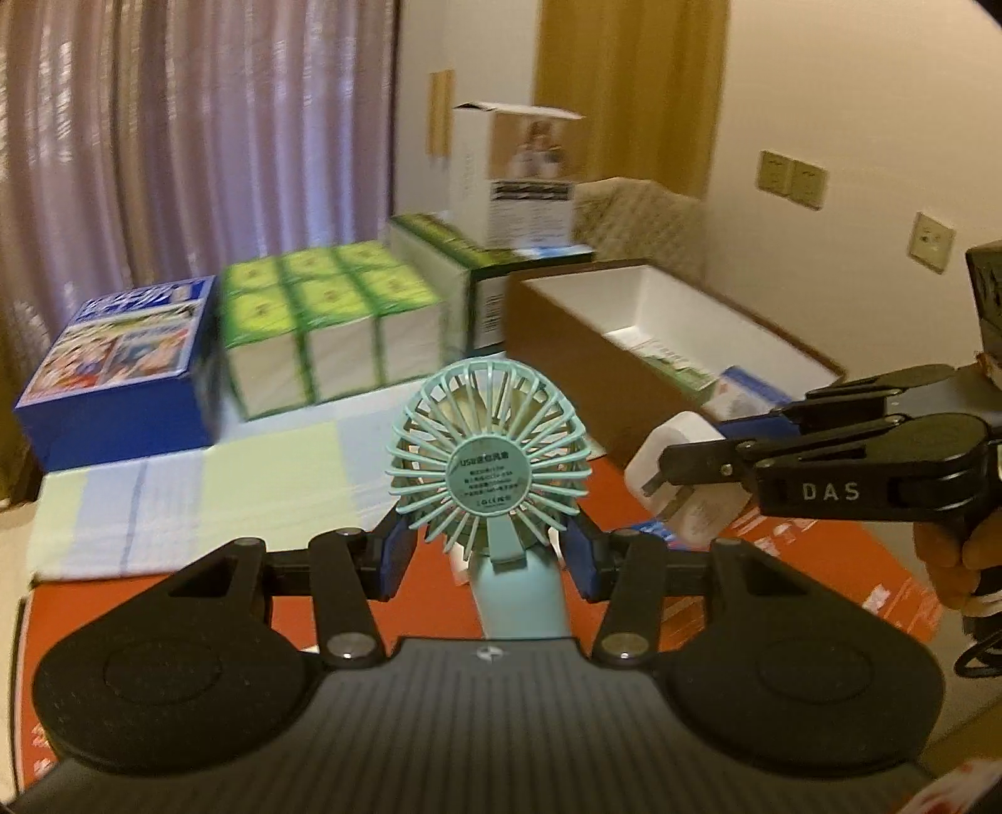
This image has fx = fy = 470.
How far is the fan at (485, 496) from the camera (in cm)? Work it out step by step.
True size ≈ 5.5 cm
Opposite edges: (392, 485), (577, 508)
Size in the image = √((577 - 392)² + (508 - 485)²) = 186 px
Depth = focal length · true size / size in the image = 470 · 5.5 / 186 = 13.9 cm
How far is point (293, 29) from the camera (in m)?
0.954
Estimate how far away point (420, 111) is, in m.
1.091
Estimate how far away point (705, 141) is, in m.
0.876
